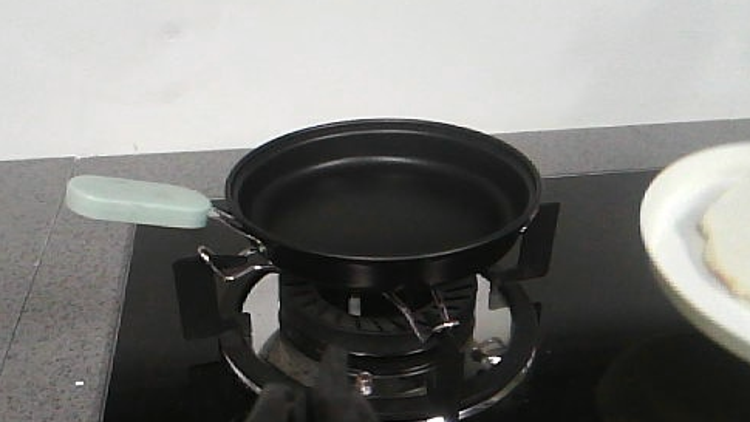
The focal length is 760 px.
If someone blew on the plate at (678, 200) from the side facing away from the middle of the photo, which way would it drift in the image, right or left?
Left
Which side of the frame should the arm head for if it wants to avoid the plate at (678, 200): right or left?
Left
